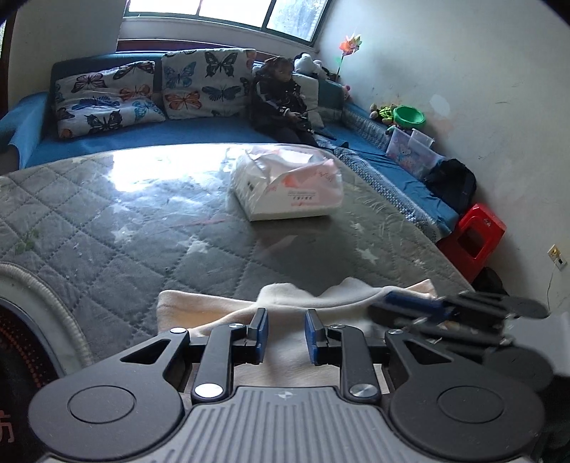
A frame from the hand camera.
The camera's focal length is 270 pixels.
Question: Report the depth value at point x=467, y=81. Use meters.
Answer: 1.333 meters

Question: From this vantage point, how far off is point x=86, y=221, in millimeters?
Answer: 211 millimeters

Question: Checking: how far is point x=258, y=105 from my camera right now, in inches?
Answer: 57.8 inches

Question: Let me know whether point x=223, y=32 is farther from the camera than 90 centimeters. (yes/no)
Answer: yes

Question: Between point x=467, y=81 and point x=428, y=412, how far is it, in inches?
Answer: 89.4 inches

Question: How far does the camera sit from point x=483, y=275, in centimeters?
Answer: 148.3 centimeters

